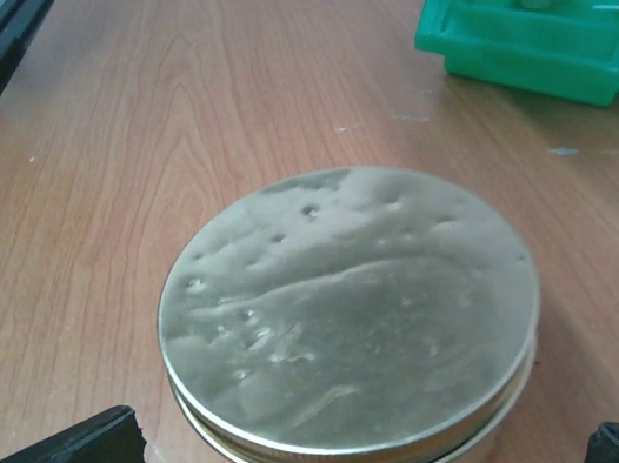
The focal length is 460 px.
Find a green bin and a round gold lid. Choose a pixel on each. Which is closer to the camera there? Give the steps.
Green bin: at (538, 52), depth ≈ 23.7 cm
Round gold lid: at (351, 309), depth ≈ 9.5 cm
Depths: 9.5 < 23.7
Closer: round gold lid
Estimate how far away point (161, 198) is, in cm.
23.1
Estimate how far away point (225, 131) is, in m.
0.268
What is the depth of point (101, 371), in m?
0.167
